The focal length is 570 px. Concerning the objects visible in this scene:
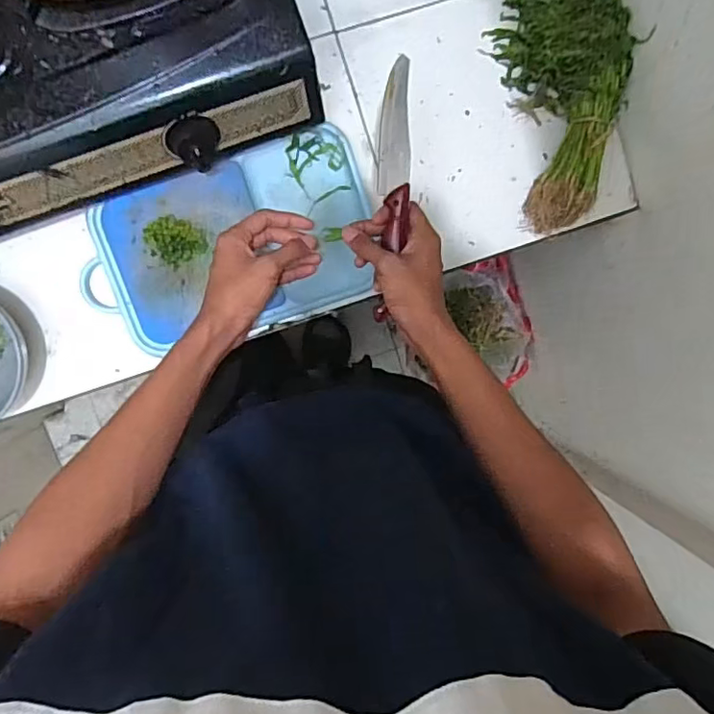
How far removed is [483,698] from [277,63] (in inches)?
21.24

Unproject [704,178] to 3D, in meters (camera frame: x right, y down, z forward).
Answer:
(0.357, -0.183, 0.587)

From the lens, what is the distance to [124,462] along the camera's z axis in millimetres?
420

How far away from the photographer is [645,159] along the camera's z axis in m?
0.67

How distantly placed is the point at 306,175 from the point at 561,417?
0.77 meters

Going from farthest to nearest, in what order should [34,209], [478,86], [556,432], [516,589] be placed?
[556,432] → [478,86] → [34,209] → [516,589]

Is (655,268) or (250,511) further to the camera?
(655,268)

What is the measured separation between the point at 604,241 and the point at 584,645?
630 millimetres

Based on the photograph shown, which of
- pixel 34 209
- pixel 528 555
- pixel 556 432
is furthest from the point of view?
pixel 556 432

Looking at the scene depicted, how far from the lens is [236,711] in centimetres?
21.8

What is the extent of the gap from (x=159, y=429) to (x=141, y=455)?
0.02 meters

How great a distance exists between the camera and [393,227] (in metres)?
0.56

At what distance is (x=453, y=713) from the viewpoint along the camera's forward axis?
0.714 feet

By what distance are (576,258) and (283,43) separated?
547 millimetres

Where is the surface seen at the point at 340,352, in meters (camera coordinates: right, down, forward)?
(-0.042, -0.012, 1.479)

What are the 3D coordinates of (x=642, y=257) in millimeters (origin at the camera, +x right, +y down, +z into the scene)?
(361, -126, 725)

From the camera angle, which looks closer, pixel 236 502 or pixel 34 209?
pixel 236 502

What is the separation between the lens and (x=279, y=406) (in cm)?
45.5

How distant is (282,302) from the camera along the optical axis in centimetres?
66.4

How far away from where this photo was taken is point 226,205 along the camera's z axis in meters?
0.65

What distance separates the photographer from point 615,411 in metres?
0.91

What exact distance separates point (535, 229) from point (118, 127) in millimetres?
467
